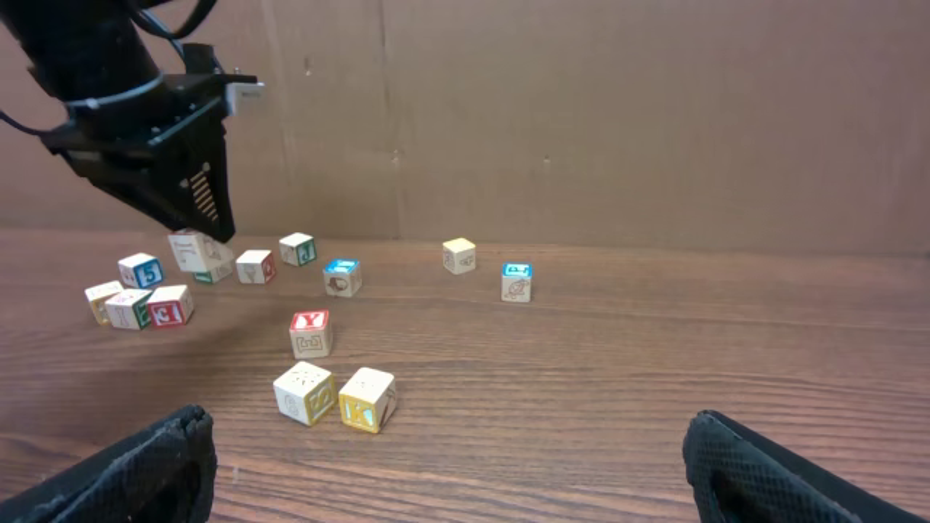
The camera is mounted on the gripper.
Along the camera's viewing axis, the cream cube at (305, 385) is 33.5cm out.
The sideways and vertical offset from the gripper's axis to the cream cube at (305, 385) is 11.2cm left and 15.0cm down.
